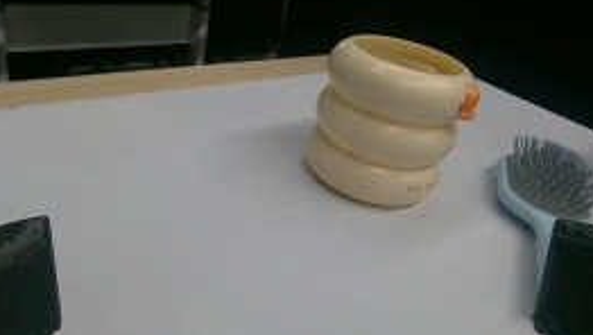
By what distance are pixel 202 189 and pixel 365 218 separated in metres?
0.115

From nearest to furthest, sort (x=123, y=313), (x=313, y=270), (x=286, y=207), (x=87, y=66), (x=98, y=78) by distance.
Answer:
(x=123, y=313) → (x=313, y=270) → (x=286, y=207) → (x=98, y=78) → (x=87, y=66)

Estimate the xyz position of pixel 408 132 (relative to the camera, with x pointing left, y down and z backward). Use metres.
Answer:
(-0.072, -0.022, -0.329)

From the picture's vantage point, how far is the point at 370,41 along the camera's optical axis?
37.6 centimetres

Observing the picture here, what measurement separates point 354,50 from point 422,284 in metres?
0.156

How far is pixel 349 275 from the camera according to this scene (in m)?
0.290

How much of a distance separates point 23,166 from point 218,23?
6.989ft

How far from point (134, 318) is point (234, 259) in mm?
70

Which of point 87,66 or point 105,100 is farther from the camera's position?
point 87,66

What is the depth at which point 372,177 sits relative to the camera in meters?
0.345

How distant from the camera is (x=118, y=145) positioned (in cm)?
35.4

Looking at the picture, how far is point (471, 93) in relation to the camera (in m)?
0.333

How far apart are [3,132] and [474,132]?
442 millimetres

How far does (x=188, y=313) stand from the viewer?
0.237 m

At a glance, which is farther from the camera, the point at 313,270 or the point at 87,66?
the point at 87,66

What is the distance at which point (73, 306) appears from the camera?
222 millimetres

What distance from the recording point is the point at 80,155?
0.334m

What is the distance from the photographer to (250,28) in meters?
2.451

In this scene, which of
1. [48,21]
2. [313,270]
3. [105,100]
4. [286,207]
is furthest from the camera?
[48,21]

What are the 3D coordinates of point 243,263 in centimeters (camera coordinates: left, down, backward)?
(3.1, 5.5, -27.8)

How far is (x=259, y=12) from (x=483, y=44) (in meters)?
1.404

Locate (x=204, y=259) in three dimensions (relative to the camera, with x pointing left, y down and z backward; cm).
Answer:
(5.2, 5.2, -27.2)
